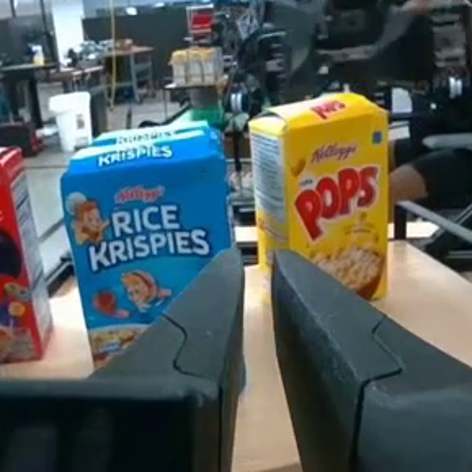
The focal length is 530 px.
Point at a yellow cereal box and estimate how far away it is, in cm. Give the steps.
Position in the image: (320, 136)
Endpoints: (255, 197), (385, 195)
Span in pixels = √((385 - 255)² + (197 - 195)²) = 130 px
Physical span ≈ 7.9 cm
Distance from the camera = focal length × physical span / span in pixels = 530 × 7.9 / 130 = 32.2 cm
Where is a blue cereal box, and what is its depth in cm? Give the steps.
Position in the image: (142, 187)
Endpoints: (73, 259), (230, 237)
Span in pixels = √((230 - 73)² + (259 - 237)²) = 159 px
Physical span ≈ 7.2 cm
Distance from the camera = focal length × physical span / span in pixels = 530 × 7.2 / 159 = 24.0 cm
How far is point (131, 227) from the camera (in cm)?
23.9
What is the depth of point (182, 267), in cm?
24.4
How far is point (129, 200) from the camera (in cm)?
23.6
